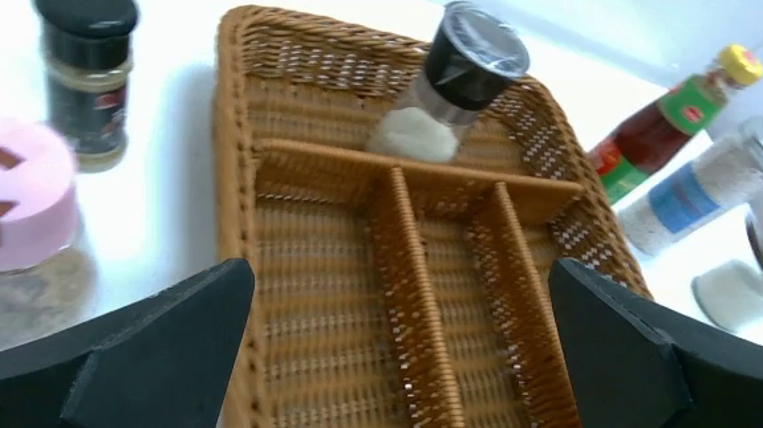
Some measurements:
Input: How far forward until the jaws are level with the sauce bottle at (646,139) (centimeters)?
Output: 22.6 cm
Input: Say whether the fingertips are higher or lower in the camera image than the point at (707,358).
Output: higher
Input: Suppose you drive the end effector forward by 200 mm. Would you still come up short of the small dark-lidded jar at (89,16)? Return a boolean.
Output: false
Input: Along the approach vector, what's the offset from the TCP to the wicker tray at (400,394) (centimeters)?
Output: 2.7 cm
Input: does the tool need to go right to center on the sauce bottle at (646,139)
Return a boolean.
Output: true
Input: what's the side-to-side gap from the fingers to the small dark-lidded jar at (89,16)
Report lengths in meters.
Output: 0.137 m to the left
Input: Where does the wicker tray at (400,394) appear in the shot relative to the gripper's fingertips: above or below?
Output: below
